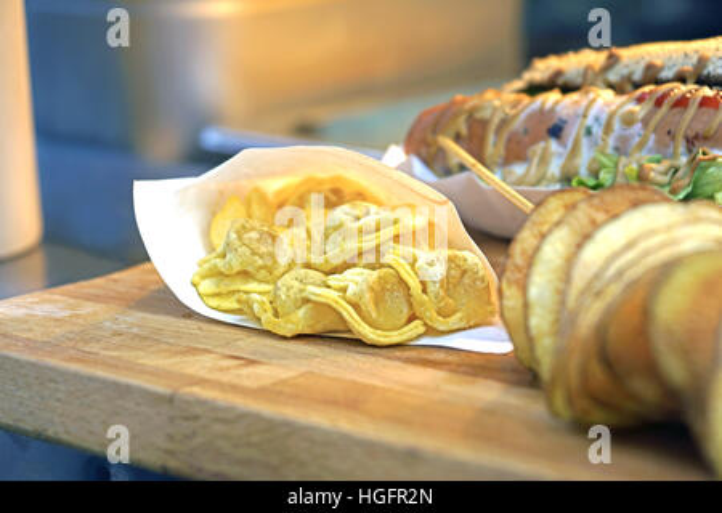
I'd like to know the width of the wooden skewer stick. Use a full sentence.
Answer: The real-world width of the wooden skewer stick is close to 0.4 cm.
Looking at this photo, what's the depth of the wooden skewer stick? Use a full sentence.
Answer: The wooden skewer stick is at a depth of 73.0 cm.
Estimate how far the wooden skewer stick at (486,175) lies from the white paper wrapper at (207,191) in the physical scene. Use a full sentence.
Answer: Going straight from the white paper wrapper at (207,191) to the wooden skewer stick at (486,175) covers 12.1 cm.
